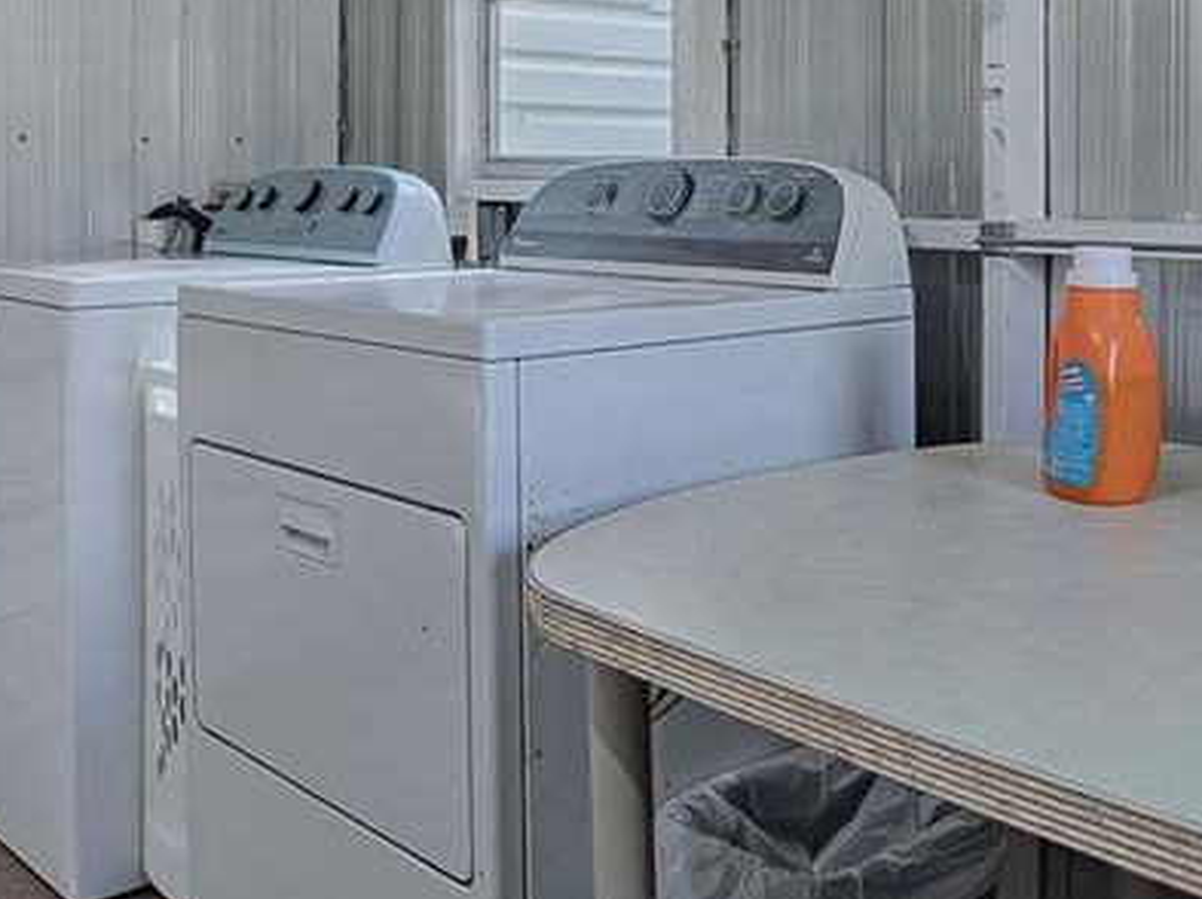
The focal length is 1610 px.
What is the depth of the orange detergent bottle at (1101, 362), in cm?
168.5
